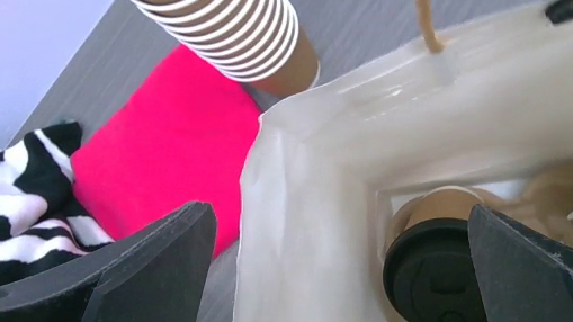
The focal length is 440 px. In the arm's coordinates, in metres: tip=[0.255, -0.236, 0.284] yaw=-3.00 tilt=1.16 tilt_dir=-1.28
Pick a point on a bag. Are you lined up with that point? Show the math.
Bag: pixel (521, 94)
Where the gripper would land, going straight down: (414, 244)
Gap right in the image: about 0.068 m
Gap up in the image: about 0.074 m
Image right, in the arm's axes = (cos(yaw), sin(yaw)) = (cos(-3.00), sin(-3.00)) = (-0.990, -0.141)
Image up, in the arm's axes = (-sin(yaw), cos(yaw)) = (0.141, -0.990)
Move = gap right * image right + gap up * image up = 0.068 * (-0.990, -0.141) + 0.074 * (0.141, -0.990) = (-0.057, -0.083) m
Target = tip + move = (0.255, -0.236) + (-0.057, -0.083) = (0.198, -0.319) m
Distance to move = sqrt((-0.057)^2 + (-0.083)^2) = 0.101 m
Lined up (within 0.02 m)? 0.101 >= 0.02, so no
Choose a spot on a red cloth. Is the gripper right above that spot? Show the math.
Red cloth: pixel (173, 148)
Where the gripper would land, going straight down: (414, 244)
Gap right in the image: about -0.276 m
Gap up in the image: about 0.116 m
Image right, in the arm's axes = (cos(yaw), sin(yaw)) = (cos(-3.00), sin(-3.00)) = (-0.990, -0.141)
Image up, in the arm's axes = (-sin(yaw), cos(yaw)) = (0.141, -0.990)
Move = gap right * image right + gap up * image up = -0.276 * (-0.990, -0.141) + 0.116 * (0.141, -0.990) = (0.290, -0.076) m
Target = tip + move = (0.255, -0.236) + (0.290, -0.076) = (0.545, -0.312) m
Distance to move = sqrt(0.290^2 + (-0.076)^2) = 0.300 m
Lined up (within 0.02 m)? 0.300 >= 0.02, so no
